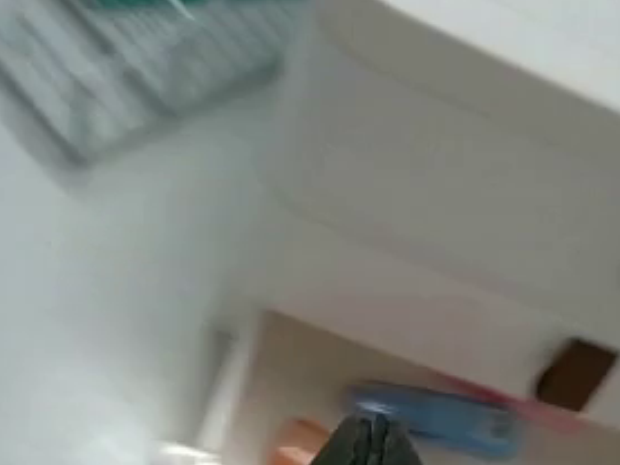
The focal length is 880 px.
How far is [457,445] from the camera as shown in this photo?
15.90 inches

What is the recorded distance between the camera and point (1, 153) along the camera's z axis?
444mm

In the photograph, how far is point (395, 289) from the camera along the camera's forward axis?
1.013 feet

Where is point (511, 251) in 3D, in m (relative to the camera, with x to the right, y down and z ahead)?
(0.063, 0.006, 0.270)

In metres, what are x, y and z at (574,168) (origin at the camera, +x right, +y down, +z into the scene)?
(0.070, -0.017, 0.229)

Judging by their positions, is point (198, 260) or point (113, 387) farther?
point (198, 260)

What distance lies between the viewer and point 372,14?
0.680 feet

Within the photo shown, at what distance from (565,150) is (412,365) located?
8.58 inches

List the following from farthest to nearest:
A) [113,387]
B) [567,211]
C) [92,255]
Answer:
[92,255]
[113,387]
[567,211]

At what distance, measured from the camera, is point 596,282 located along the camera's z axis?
0.27 meters

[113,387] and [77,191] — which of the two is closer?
[113,387]

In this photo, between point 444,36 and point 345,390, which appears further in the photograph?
point 345,390

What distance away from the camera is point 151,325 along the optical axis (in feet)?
1.37

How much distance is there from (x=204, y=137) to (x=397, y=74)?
264mm

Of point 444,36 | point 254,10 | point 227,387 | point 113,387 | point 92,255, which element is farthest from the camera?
point 254,10

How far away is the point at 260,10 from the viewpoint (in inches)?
20.55

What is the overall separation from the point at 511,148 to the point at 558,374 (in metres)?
0.12

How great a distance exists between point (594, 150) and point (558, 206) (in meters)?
0.03

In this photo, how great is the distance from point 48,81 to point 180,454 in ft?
0.75

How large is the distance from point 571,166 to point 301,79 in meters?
0.07

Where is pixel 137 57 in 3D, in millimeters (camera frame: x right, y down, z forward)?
(-89, -90, 487)

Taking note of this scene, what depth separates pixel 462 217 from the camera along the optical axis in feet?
0.86

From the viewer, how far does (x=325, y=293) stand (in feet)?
1.07
